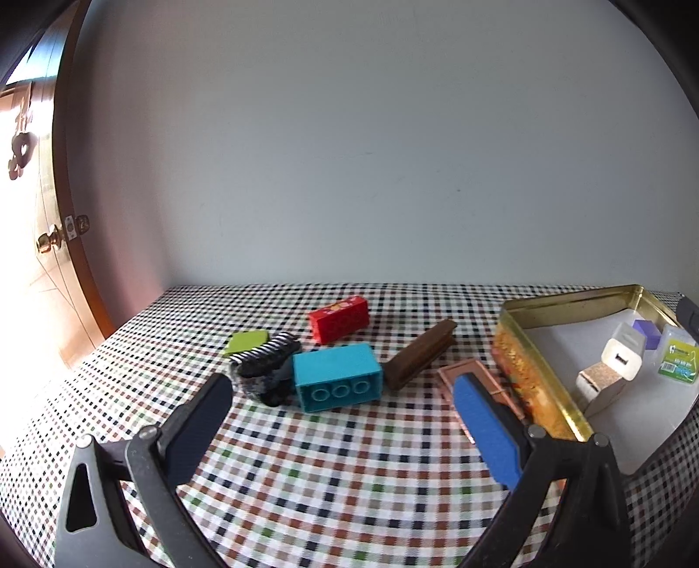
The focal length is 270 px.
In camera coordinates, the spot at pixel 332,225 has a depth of 37.3 cm.
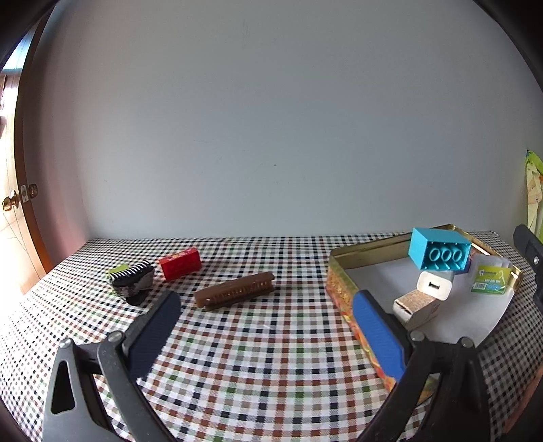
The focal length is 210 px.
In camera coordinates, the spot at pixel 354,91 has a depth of 26.1 cm.
